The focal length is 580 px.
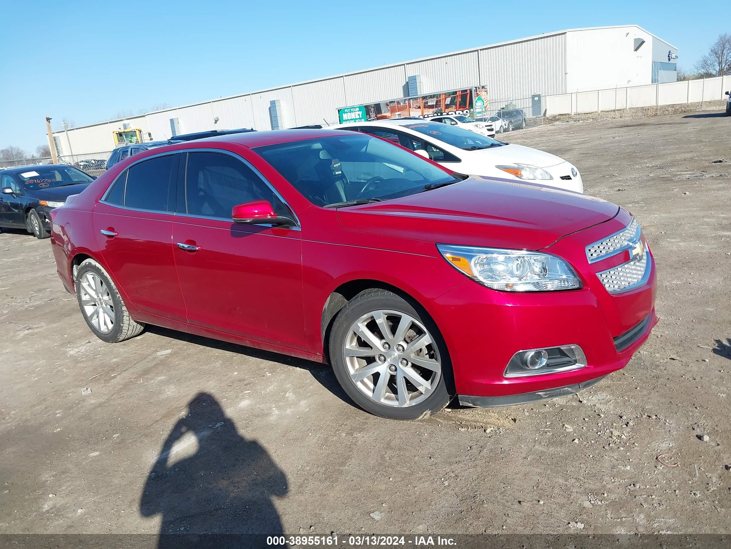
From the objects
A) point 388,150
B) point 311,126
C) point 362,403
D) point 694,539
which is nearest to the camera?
point 694,539

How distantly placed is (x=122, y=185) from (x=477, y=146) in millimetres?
5665

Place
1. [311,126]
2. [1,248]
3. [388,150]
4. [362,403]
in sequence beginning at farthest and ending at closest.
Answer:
[1,248] > [311,126] > [388,150] > [362,403]

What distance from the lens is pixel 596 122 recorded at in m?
37.7

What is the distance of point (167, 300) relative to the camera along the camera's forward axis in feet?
14.9

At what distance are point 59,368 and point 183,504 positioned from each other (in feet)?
8.83

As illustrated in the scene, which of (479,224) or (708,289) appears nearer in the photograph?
(479,224)

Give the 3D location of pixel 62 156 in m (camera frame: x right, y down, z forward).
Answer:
(-28.27, -10.93, 53.69)

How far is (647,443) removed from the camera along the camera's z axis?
117 inches

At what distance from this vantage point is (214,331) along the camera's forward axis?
4.30 metres

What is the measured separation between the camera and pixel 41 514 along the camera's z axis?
297cm

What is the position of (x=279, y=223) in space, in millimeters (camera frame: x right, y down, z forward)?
(-543, -323, 3635)

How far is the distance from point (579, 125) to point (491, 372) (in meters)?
36.9

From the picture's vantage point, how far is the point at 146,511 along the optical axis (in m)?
2.91

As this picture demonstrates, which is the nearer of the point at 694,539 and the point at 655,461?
the point at 694,539

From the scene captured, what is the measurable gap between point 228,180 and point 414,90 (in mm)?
51152

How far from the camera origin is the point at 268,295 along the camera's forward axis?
3.79 meters

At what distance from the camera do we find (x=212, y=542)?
262 centimetres

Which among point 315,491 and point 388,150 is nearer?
point 315,491

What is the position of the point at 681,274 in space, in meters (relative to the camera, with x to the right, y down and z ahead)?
(3.03, 0.00, 5.53)

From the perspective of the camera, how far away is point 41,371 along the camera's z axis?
494 cm

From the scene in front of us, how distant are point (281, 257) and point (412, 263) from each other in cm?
95

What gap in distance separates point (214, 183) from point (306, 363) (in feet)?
4.98
